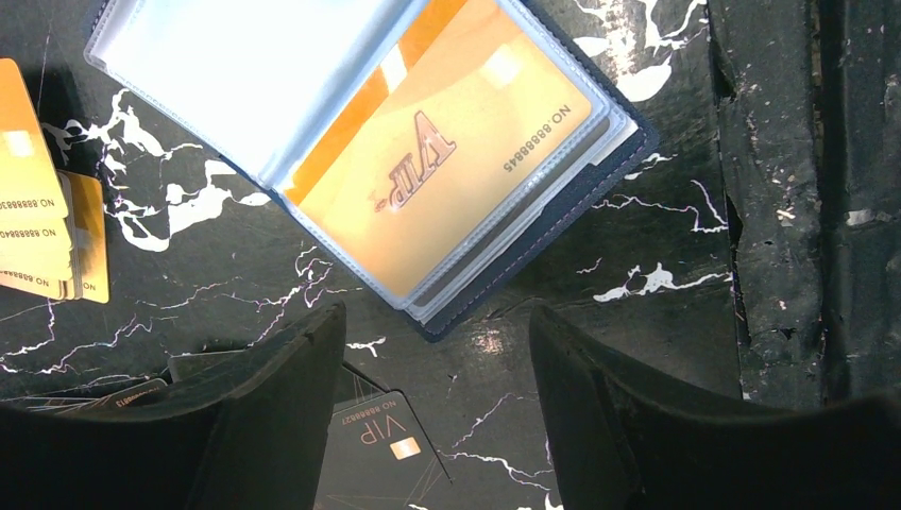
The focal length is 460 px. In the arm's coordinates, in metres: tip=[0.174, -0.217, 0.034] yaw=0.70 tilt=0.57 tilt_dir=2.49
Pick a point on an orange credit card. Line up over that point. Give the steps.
Orange credit card: pixel (468, 106)
Going straight down, the gripper lands at: (438, 302)
Gap right in the picture ~ 0.009 m
Gap up in the picture ~ 0.064 m
Picture right, in the arm's axes = (cos(yaw), sin(yaw)) = (cos(0.70), sin(0.70)) = (0.765, 0.644)
Picture up, in the arm's axes = (-sin(yaw), cos(yaw)) = (-0.644, 0.765)
Move = gap right * picture right + gap up * picture up = 0.009 * (0.765, 0.644) + 0.064 * (-0.644, 0.765) = (-0.034, 0.055) m
Target = tip + move = (0.174, -0.217) + (-0.034, 0.055) = (0.140, -0.162) m
Distance to move = sqrt((-0.034)**2 + 0.055**2) = 0.065 m
Lined up already (within 0.02 m)? 0.065 >= 0.02, so no
